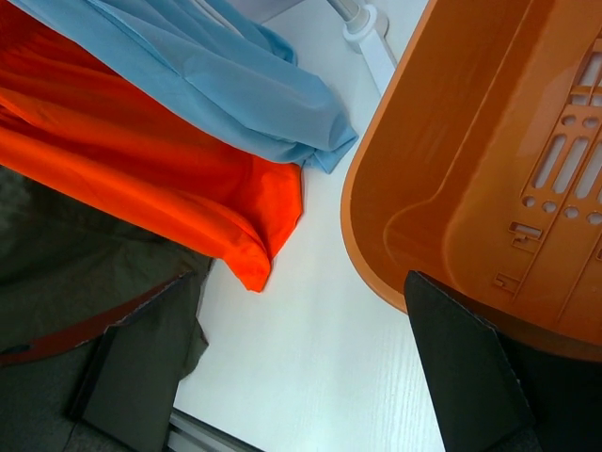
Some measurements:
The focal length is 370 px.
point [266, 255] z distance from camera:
19.6 inches.
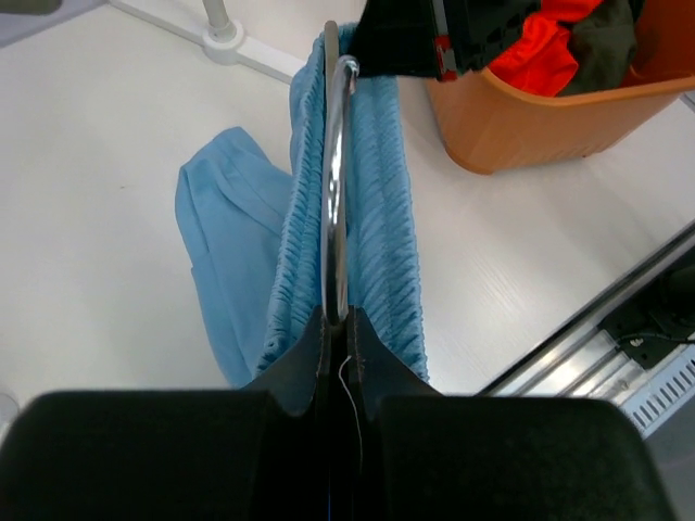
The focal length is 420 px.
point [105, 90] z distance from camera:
21.4 inches.
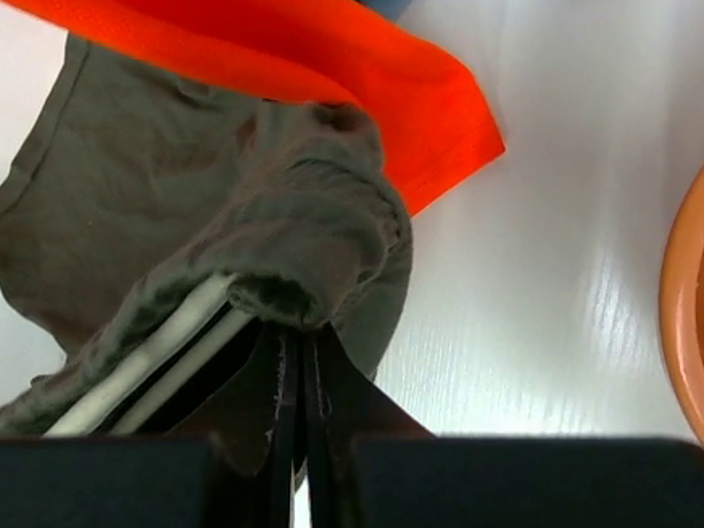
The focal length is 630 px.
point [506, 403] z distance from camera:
14.3 inches.
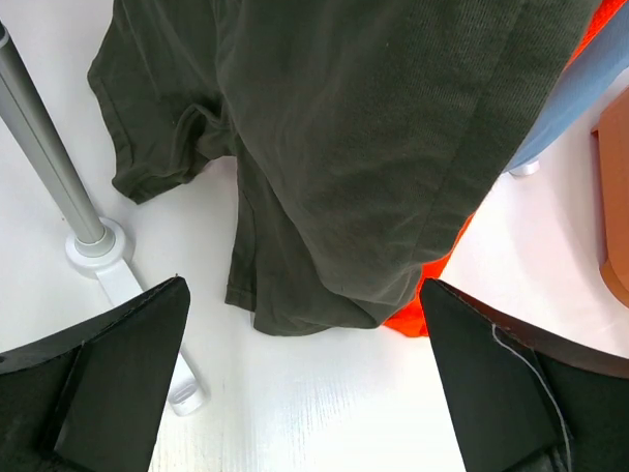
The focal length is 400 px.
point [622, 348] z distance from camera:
18.6 inches.
